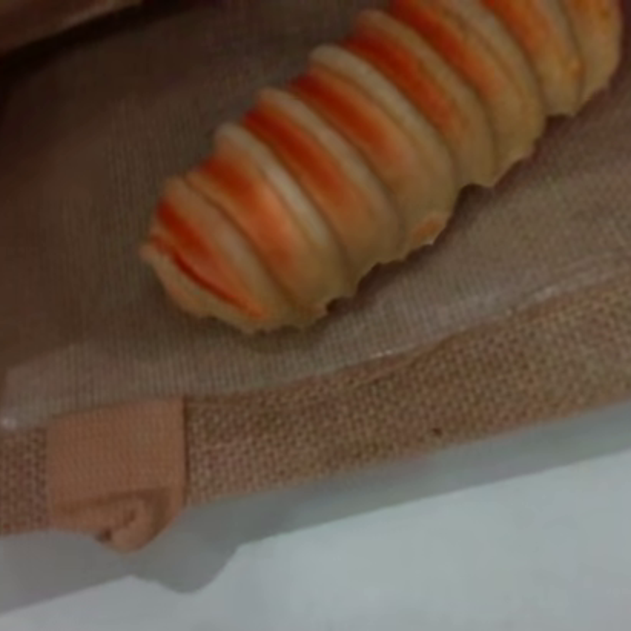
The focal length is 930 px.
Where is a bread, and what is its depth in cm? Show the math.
Position in the image: (344, 172)
Edge pixels: (315, 49), (447, 218)
Apparent span = √((447 − 315)² + (218 − 49)²) = 214 px
True span ≈ 6.0 cm
Depth = focal length × true span / apparent span = 930 × 6.0 / 214 = 26.1 cm
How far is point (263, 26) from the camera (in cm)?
31.7
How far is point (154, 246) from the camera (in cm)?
26.2
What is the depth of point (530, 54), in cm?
24.5
